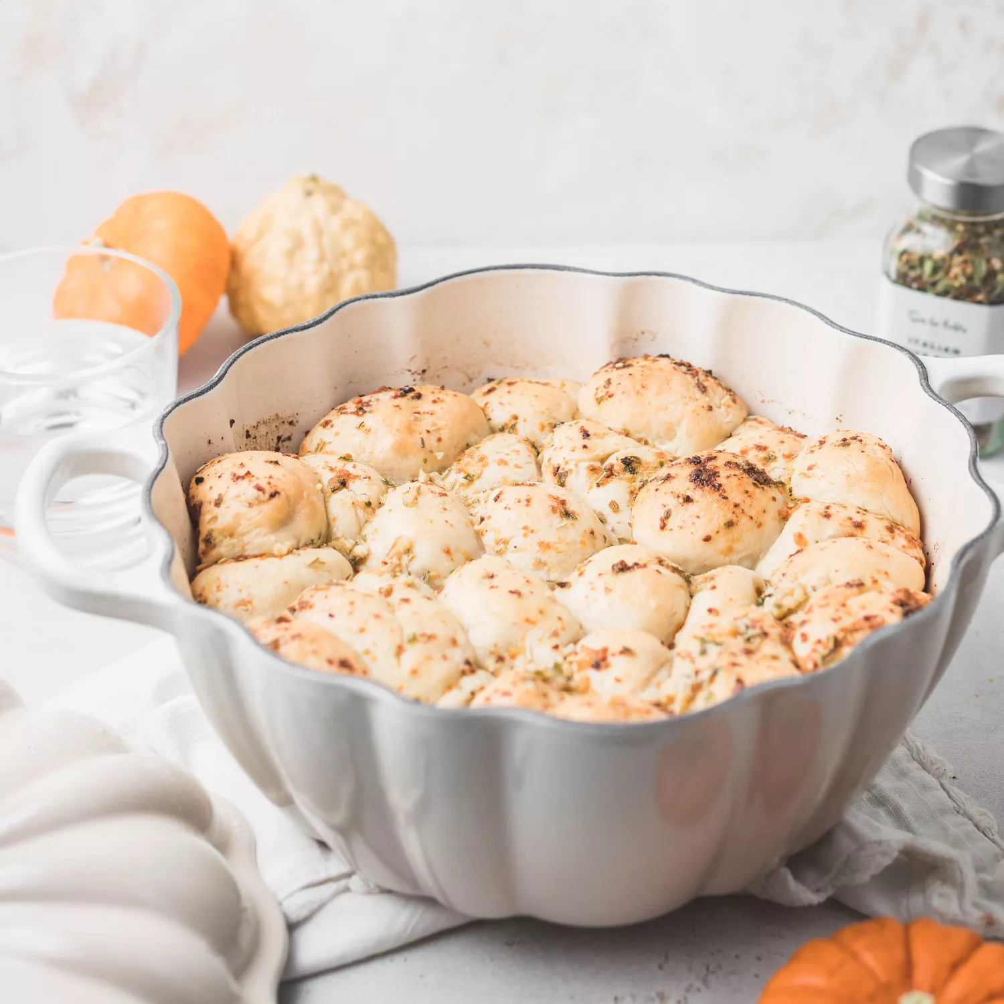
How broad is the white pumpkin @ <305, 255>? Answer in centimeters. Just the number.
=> 7.7
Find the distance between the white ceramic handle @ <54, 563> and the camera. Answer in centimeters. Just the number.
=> 53.8
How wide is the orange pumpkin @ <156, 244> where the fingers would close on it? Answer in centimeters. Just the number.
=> 8.5
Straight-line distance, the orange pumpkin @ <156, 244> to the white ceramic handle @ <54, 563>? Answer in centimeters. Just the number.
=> 32.2
